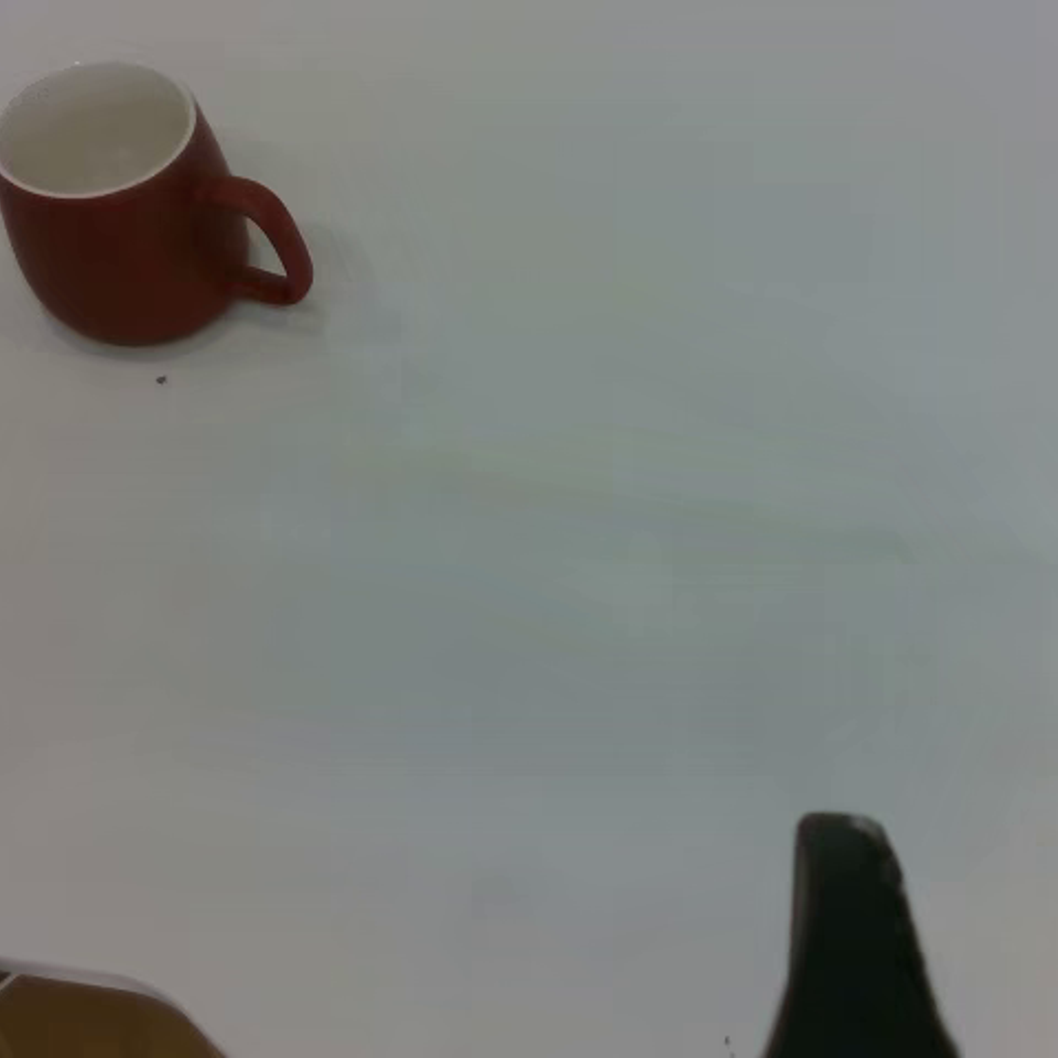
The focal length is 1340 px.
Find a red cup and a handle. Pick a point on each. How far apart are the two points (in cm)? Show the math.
Red cup: at (124, 210), depth ≈ 51.3 cm
Handle: at (252, 199), depth ≈ 54.1 cm
Difference in the image plane ≈ 4.3 cm
Depth difference = 54.1 - 51.3 = 2.8 cm
Straight-line distance = sqrt(difference in the image plane^2 + depth difference^2) = sqrt(4.3^2 + 2.8^2) = 5.1 cm
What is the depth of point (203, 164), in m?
0.53
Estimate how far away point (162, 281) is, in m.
0.55
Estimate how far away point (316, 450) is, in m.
0.56
